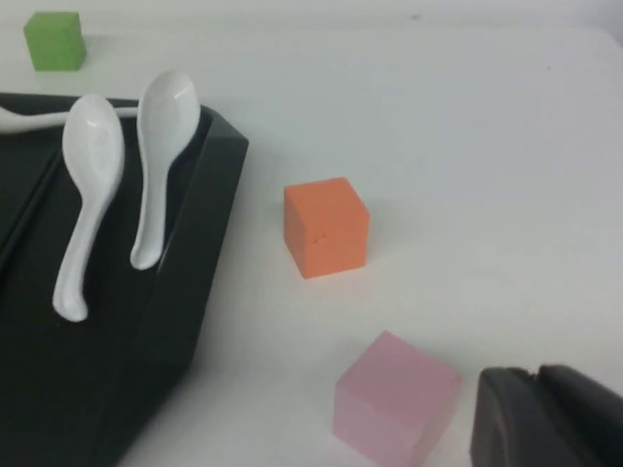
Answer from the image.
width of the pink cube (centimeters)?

4.4 centimeters

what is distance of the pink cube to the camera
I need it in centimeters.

23.5 centimeters

